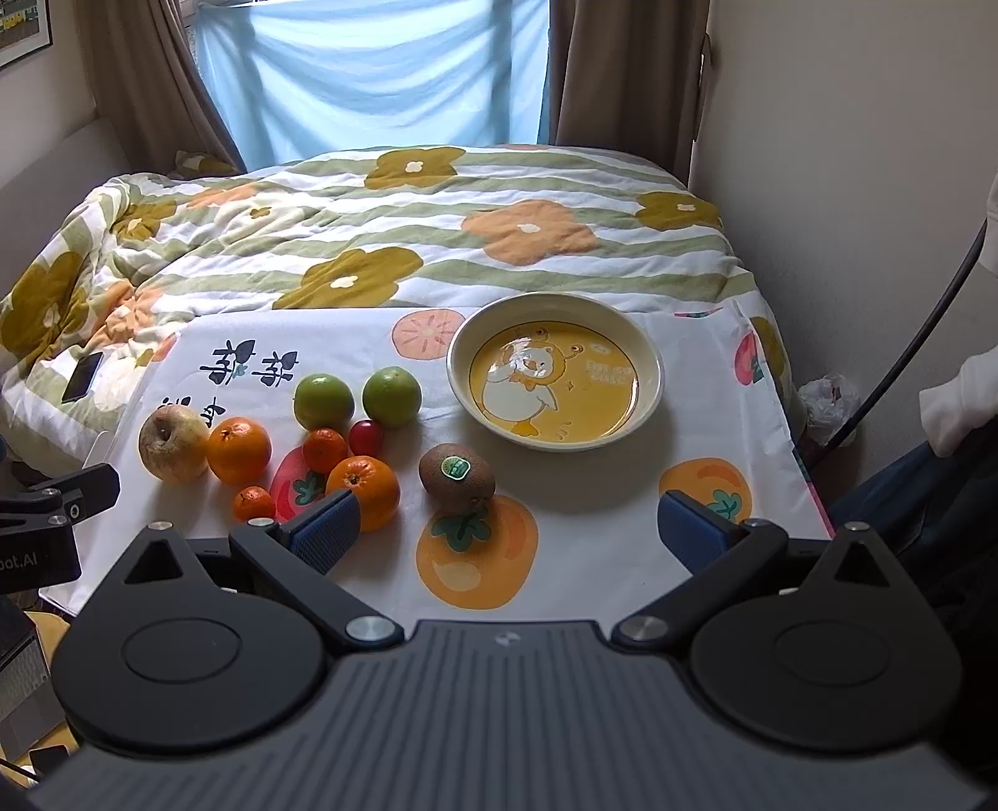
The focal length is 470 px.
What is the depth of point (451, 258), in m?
0.880
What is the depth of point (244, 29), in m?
1.087
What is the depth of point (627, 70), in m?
1.173
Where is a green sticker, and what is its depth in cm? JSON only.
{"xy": [455, 468], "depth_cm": 34.3}
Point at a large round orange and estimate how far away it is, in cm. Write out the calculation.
Location: (368, 477)
Edge pixels: (340, 462), (392, 517)
Size in the image = √((392 − 340)² + (517 − 462)²) = 76 px
Physical size ≈ 5.7 cm
Depth = focal length × physical size ÷ size in the image = 470 × 5.7 ÷ 76 = 35.2 cm
